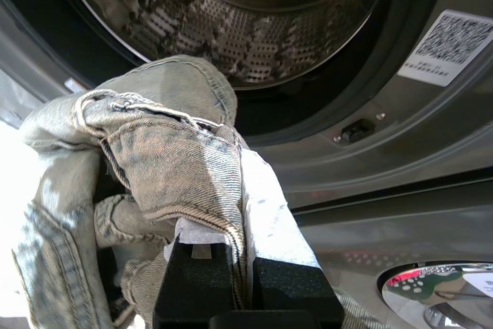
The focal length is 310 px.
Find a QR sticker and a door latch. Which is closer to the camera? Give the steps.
QR sticker: at (451, 45), depth ≈ 24.6 cm
Door latch: at (355, 130), depth ≈ 36.0 cm
Depths: 24.6 < 36.0
Closer to the camera: QR sticker
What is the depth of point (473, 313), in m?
0.526
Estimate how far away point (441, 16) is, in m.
0.235
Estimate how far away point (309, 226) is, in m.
0.566
